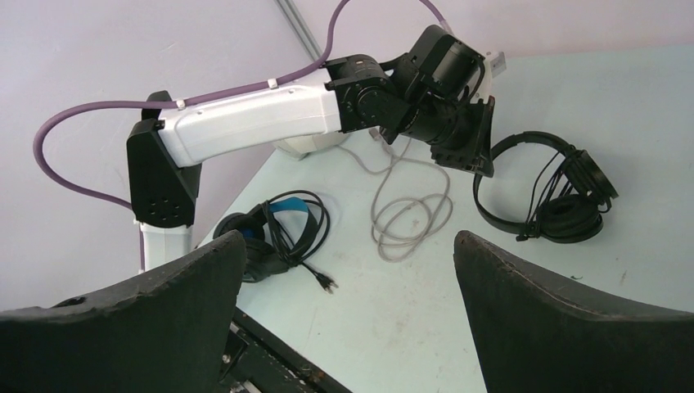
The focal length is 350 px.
[request] side-to-side offset of the over-ear headphones near <565, 220> from fingertips
(Unit: millimeters) Tell me briefly.
[reply] Something like 260 millimetres to the right.
[request] How far ahead of your fingertips is the over-ear headphones near <565, 220>, counting only the way the gripper faces? (Unit: millimeters) Tell me briefly.
[reply] The over-ear headphones near <565, 220> is 164 millimetres ahead.
